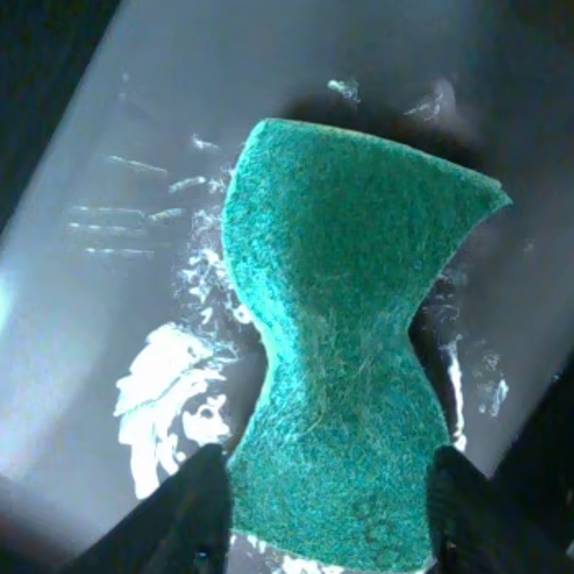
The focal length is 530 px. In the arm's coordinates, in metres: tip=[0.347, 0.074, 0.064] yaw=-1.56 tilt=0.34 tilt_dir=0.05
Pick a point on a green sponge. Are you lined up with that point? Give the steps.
Green sponge: pixel (351, 212)
Where the gripper would land: (327, 398)
Error right in the image ≈ 0.006 m
Error up in the image ≈ 0.047 m
Image right, in the arm's axes = (cos(yaw), sin(yaw)) = (cos(-1.56), sin(-1.56)) = (0.011, -1.000)
Image up, in the arm's axes = (-sin(yaw), cos(yaw)) = (1.000, 0.011)
Move = error right × image right + error up × image up = 0.006 × (0.011, -1.000) + 0.047 × (1.000, 0.011) = (0.047, -0.005) m
Goal = tip + move = (0.347, 0.074) + (0.047, -0.005) = (0.394, 0.069) m
Length of the move = √(0.047² + (-0.005)²) = 0.047 m
Lined up (within 0.02 m)? 0.047 ≥ 0.02, so no
